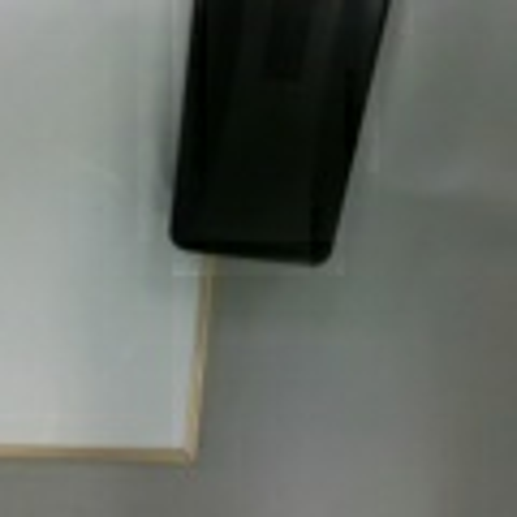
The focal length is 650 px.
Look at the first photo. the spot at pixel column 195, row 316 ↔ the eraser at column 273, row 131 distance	9 cm
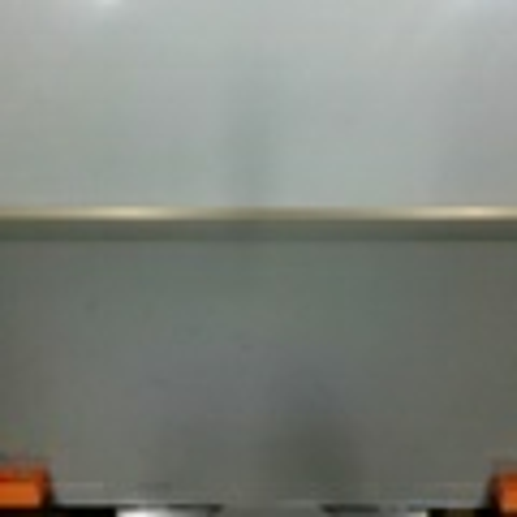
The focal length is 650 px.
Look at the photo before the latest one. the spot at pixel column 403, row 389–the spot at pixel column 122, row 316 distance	12 cm
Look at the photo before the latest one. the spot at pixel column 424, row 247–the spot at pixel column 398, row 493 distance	11 cm
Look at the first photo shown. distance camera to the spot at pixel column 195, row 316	24 cm
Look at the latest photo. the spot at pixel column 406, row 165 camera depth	30 cm
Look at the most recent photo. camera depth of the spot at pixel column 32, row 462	38 cm
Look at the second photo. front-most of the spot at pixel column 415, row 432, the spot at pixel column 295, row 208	The spot at pixel column 295, row 208
